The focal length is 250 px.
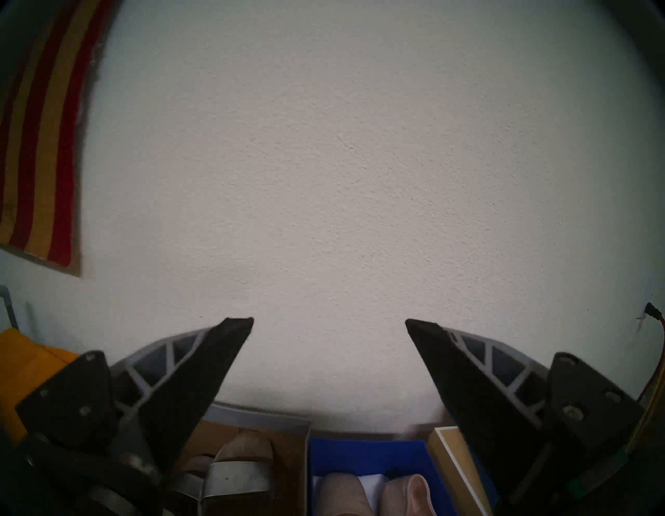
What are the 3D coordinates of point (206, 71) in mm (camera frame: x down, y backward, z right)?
(-195, -234, -130)

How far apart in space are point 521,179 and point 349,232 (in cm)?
23.7

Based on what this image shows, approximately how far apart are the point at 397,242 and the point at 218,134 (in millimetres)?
237

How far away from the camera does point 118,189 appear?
0.857ft

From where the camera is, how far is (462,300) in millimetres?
343

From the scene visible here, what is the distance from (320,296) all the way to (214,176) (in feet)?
0.62

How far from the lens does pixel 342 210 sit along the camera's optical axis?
0.956 feet

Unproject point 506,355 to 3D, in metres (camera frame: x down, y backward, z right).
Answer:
(0.030, -0.069, 0.053)

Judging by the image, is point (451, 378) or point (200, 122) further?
point (200, 122)

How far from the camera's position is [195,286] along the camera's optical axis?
1.002 ft

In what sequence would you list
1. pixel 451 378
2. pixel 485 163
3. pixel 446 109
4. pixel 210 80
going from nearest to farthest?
pixel 451 378 < pixel 210 80 < pixel 446 109 < pixel 485 163

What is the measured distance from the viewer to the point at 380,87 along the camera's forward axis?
25.4 cm

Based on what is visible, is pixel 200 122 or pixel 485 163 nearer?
pixel 200 122

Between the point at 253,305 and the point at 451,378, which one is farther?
the point at 253,305

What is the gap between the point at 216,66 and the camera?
0.23 meters

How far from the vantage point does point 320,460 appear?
0.31 metres

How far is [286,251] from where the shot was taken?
0.30 m

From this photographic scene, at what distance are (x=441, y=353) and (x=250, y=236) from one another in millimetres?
252

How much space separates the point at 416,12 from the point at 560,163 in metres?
0.27

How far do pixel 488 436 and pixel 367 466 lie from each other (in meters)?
0.37

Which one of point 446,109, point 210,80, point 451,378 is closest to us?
point 451,378

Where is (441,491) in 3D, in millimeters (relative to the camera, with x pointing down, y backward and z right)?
(296, -259, 141)

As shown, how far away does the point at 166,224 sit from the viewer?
279mm
